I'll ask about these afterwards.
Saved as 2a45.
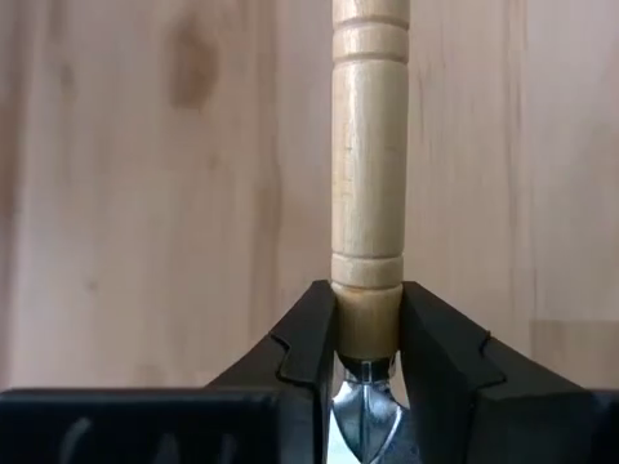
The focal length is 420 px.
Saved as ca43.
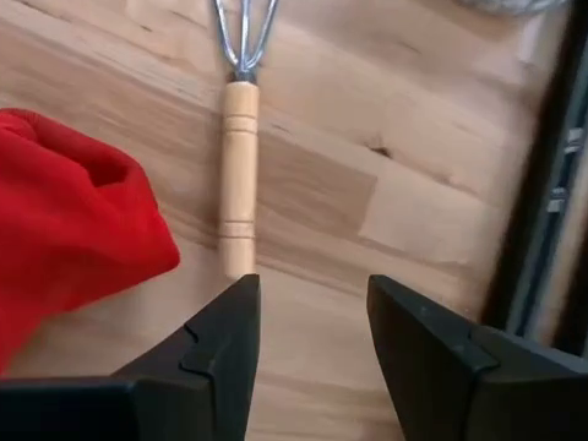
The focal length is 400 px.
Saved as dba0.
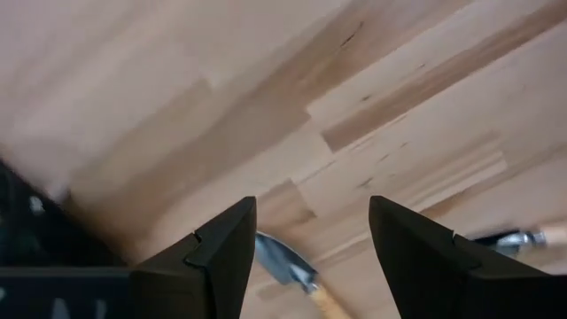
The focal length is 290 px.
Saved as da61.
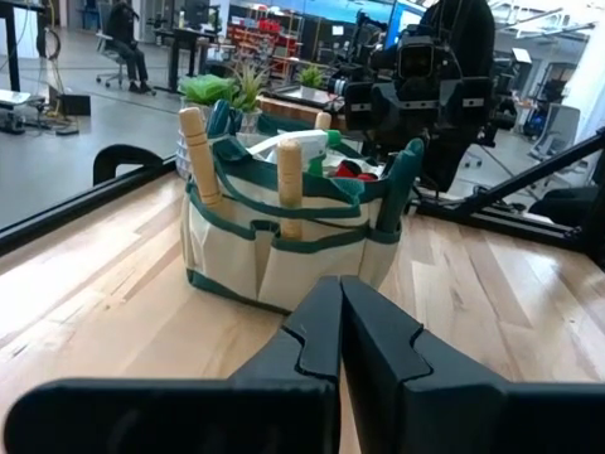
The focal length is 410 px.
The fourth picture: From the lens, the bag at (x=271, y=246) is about 33 cm away.
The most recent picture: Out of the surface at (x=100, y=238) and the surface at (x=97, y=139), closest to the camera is the surface at (x=100, y=238).
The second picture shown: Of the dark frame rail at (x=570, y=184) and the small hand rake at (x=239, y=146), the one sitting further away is the dark frame rail.
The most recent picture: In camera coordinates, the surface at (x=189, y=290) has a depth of 39 cm.
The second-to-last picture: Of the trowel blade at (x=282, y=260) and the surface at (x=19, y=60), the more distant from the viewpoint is the trowel blade at (x=282, y=260).
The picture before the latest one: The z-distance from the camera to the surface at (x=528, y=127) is 22 cm.
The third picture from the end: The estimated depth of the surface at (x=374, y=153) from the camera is 22 cm.
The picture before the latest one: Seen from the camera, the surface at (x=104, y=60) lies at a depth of 19 cm.
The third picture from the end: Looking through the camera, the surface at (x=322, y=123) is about 21 cm away.
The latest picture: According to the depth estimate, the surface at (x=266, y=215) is 32 cm from the camera.
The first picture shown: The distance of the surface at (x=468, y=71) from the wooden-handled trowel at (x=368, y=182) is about 8 cm.
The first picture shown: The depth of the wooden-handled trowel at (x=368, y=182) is 9 cm.
